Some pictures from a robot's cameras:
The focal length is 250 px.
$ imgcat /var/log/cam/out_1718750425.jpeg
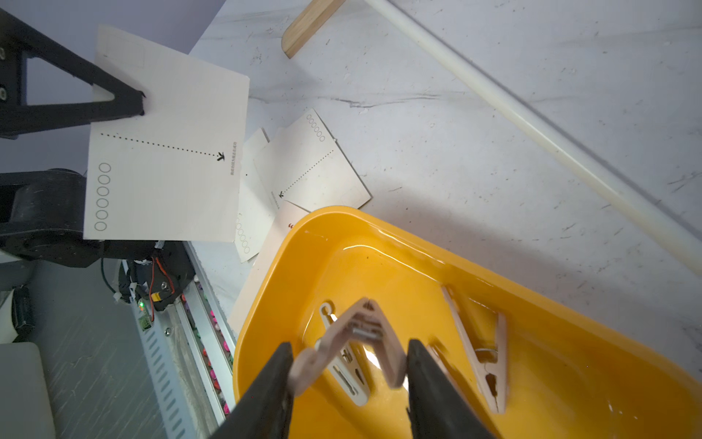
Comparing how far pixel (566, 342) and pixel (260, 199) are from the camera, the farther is pixel (260, 199).
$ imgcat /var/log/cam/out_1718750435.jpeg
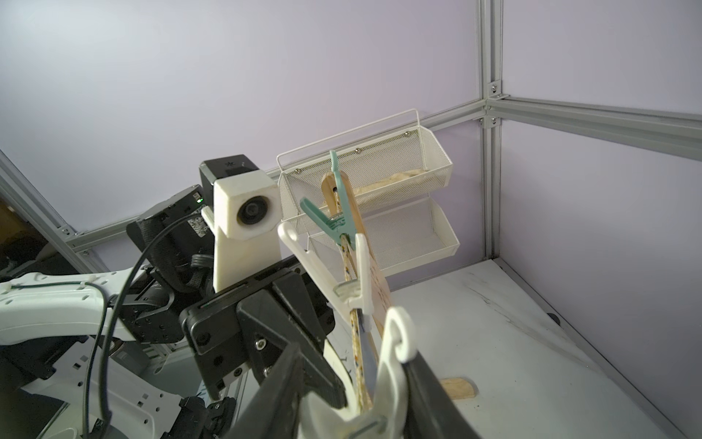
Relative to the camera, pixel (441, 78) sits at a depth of 524 millimeters.
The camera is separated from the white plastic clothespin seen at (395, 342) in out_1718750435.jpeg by 79 millimeters.
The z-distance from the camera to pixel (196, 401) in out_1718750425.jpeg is 275 millimeters.
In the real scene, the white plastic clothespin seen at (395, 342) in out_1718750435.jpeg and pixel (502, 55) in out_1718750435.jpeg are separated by 616 millimeters, point to point.
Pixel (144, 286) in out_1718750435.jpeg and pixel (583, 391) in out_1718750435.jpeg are 651 millimeters apart.
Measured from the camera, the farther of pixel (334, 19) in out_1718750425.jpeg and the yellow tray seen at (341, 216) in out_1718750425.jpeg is pixel (334, 19) in out_1718750425.jpeg.
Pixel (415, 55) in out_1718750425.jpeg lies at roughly 261 millimeters from the camera.
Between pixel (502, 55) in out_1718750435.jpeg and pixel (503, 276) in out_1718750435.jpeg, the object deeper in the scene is pixel (503, 276) in out_1718750435.jpeg.
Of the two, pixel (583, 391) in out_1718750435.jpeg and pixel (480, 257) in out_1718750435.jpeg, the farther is pixel (480, 257) in out_1718750435.jpeg.
